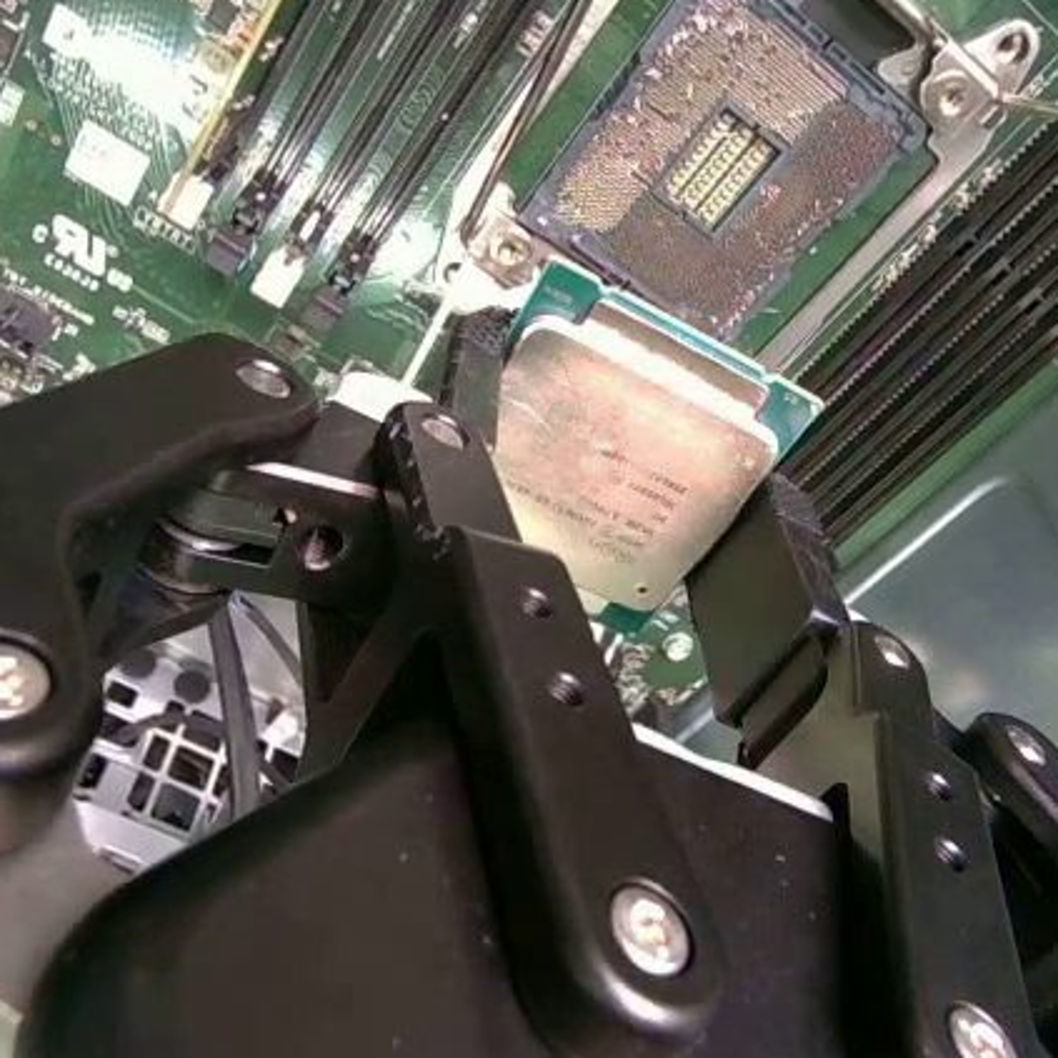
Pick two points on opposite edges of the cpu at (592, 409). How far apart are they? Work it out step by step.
Real size ≈ 4.2 cm
Endpoints: (511, 344), (731, 521)
Size in the image = √((731 - 511)² + (521 - 344)²) = 282 px
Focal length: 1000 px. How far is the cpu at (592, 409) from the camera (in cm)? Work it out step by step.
Depth = focal length × real size / size in the image = 1000 × 4.2 / 282 = 14.9 cm
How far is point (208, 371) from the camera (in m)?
0.104
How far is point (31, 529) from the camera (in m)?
0.075
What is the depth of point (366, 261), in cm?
19.2
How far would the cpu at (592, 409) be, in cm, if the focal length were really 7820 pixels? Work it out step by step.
Depth = focal length × real size / size in the image = 7820 × 4.2 / 282 = 116.5 cm
